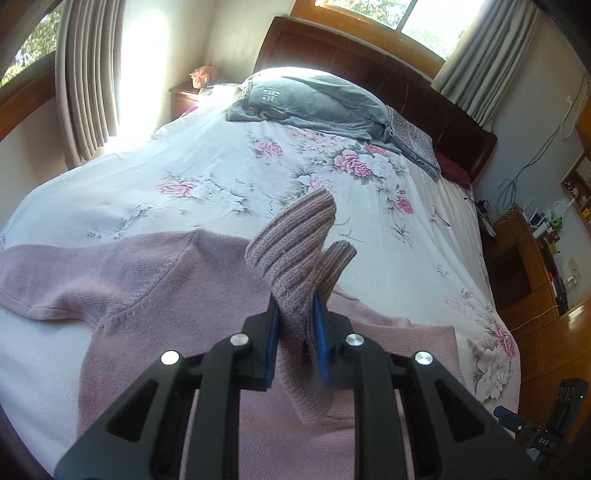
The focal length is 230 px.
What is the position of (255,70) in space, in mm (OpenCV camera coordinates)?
(-280, -1162, 1187)

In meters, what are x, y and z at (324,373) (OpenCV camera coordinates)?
(0.009, 0.045, 0.069)

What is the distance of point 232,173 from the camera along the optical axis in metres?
0.58

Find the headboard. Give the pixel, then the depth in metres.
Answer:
[369,69], 1.083 metres

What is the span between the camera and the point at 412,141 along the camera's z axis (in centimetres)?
110.1

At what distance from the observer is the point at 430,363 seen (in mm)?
60

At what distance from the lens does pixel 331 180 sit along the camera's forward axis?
0.73 metres

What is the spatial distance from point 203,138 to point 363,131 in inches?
27.17

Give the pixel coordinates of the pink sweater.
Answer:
[154, 280]

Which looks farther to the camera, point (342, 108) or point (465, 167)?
point (465, 167)

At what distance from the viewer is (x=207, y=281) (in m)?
0.24

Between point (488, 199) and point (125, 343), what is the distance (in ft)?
7.75

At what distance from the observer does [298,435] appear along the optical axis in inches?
6.33

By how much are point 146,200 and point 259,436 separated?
42.2 centimetres

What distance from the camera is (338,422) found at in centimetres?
17.6

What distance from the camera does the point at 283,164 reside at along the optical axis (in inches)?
28.46

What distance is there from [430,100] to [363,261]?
135.6 cm

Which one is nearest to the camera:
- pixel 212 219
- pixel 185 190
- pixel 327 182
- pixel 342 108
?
pixel 212 219

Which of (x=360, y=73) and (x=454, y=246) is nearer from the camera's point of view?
(x=454, y=246)
